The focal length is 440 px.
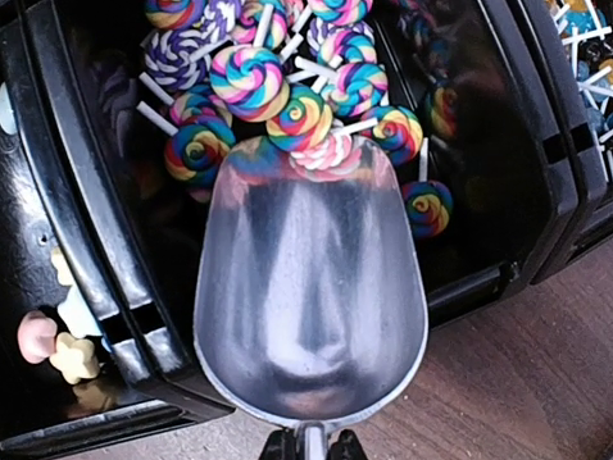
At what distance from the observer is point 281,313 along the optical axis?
0.366 ft

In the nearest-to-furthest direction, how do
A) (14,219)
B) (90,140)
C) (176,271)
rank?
(90,140), (176,271), (14,219)

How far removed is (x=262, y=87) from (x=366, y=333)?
8.6 centimetres

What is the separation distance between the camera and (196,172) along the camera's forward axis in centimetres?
15.0

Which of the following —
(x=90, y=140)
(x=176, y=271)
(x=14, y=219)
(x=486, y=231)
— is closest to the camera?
(x=90, y=140)

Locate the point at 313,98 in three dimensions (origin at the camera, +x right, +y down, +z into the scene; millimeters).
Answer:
(2, -45, 144)

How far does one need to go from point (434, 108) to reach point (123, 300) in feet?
0.395

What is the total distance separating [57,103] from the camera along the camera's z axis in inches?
3.58

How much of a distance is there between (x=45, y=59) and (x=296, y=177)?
3.24 inches

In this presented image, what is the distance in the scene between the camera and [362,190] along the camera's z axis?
0.444 ft

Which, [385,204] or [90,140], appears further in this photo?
[385,204]

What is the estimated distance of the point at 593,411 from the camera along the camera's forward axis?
166 millimetres

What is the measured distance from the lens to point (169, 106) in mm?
152

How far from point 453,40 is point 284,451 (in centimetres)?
11.8

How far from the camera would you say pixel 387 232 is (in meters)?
0.128

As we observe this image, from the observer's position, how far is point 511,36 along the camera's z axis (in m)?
0.096

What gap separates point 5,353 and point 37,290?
4.0 centimetres

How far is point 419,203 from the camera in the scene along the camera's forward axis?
15.9cm

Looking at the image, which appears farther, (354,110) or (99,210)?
(354,110)

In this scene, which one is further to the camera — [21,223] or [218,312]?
[21,223]

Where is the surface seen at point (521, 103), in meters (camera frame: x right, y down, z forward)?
(0.055, -0.032, 0.099)

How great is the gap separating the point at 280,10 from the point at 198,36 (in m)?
0.032

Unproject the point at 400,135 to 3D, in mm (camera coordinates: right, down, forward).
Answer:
(36, -36, 159)
